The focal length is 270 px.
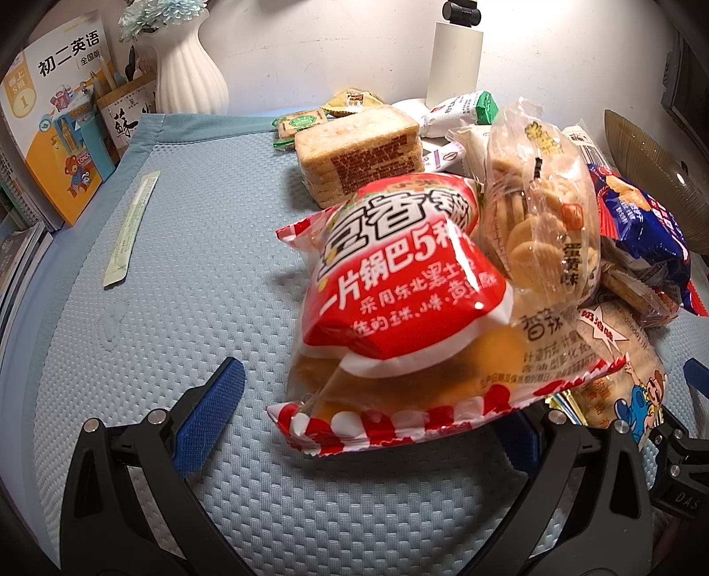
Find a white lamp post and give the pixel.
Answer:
[453,56]

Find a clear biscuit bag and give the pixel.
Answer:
[536,212]

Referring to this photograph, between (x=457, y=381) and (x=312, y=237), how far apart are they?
2.92 inches

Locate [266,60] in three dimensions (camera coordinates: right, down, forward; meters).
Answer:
(-0.109, -0.281, 0.243)

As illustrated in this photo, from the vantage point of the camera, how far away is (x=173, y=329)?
0.12 metres

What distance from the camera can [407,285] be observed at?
0.06 metres

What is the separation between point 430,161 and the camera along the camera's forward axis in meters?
0.17

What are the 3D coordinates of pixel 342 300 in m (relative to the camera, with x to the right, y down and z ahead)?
(-0.003, 0.003, 0.061)

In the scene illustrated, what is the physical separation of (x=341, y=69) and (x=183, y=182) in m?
0.23

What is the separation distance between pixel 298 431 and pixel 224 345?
0.07 metres

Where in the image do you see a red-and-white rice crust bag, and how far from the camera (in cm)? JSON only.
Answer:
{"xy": [398, 301], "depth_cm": 5.5}

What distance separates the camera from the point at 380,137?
0.14 m

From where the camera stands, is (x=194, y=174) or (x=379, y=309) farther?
(x=194, y=174)

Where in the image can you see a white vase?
(188, 63)

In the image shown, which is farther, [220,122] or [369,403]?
[220,122]

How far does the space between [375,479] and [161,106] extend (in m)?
0.38

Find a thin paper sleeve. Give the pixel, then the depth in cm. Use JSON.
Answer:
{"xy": [131, 222], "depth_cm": 16.1}

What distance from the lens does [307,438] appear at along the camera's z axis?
64 mm

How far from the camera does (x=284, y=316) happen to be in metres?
0.12

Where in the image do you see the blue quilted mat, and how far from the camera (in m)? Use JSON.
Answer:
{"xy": [186, 275], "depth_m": 0.139}

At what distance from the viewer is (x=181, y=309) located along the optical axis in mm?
126

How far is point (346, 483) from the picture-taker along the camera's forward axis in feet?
0.27
